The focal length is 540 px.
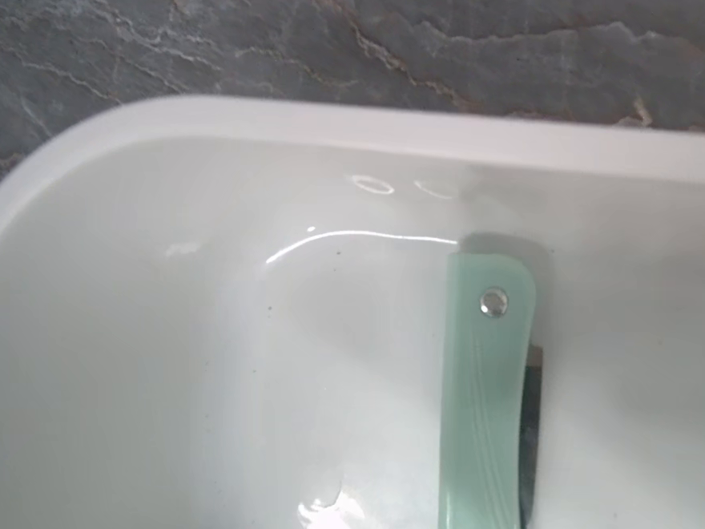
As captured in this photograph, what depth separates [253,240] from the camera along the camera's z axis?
0.157m

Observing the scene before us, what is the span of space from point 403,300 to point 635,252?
60 mm

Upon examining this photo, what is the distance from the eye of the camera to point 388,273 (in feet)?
0.471

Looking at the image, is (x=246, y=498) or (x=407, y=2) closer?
(x=407, y=2)

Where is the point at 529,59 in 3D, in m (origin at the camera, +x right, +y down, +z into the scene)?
(0.045, -0.048, 0.128)

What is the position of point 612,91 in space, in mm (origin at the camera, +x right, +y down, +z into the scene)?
(64, -40, 121)

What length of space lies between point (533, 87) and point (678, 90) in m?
0.035

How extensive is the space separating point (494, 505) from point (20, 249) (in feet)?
0.369

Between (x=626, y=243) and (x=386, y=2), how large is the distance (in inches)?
3.35

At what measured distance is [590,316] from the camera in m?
0.125

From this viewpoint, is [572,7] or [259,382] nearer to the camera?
[572,7]

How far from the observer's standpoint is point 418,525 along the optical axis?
5.60 inches

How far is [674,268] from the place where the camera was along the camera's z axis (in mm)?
117

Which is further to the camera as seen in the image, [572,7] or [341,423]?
[341,423]

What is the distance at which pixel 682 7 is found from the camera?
114 millimetres

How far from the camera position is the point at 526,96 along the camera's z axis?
129mm

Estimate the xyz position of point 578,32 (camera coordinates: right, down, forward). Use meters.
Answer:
(0.056, -0.054, 0.124)

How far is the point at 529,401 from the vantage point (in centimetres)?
13.1

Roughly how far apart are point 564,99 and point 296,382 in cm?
9.9

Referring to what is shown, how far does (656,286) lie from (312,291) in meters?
0.090

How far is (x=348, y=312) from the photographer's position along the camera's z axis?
0.148 metres
